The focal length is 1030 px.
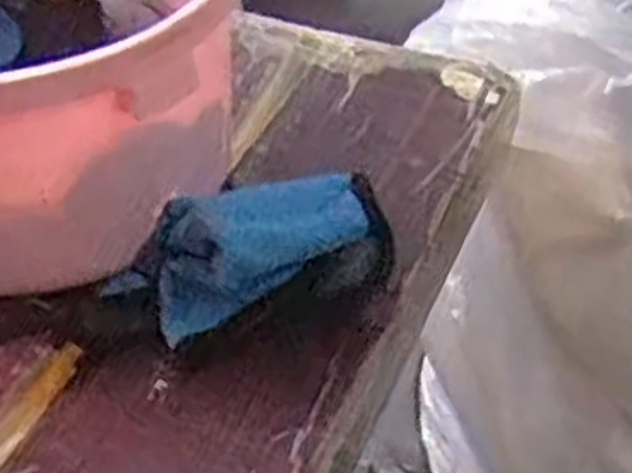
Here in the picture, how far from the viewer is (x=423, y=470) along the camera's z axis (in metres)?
1.232

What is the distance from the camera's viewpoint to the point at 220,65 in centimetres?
47.5

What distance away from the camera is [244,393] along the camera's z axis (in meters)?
0.447

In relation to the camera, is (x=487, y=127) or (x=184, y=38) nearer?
(x=184, y=38)

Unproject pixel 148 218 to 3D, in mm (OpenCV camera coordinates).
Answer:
(-79, -9, 481)

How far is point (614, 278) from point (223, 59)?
34.5 centimetres

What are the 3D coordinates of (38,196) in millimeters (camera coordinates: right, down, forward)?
(-120, -17, 443)

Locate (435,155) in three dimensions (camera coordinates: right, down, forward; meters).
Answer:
(0.069, -0.047, 0.588)

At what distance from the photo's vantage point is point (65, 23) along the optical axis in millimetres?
569

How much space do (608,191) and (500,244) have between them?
0.300 feet

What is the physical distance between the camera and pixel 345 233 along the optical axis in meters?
0.451

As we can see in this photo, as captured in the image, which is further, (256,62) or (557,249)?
(557,249)

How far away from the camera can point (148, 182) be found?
472mm

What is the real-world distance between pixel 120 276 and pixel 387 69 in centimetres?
23.2

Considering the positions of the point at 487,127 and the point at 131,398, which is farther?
the point at 487,127

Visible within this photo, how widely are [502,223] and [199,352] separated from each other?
33.7 cm

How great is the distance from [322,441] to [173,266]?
0.102 meters

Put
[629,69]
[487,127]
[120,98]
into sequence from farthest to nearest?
1. [629,69]
2. [487,127]
3. [120,98]

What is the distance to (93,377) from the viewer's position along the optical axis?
1.475 feet

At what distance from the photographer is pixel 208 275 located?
1.471 ft

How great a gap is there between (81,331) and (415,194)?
8.16 inches

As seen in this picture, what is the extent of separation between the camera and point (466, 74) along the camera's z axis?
627 millimetres

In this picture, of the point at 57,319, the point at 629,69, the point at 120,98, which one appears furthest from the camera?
the point at 629,69
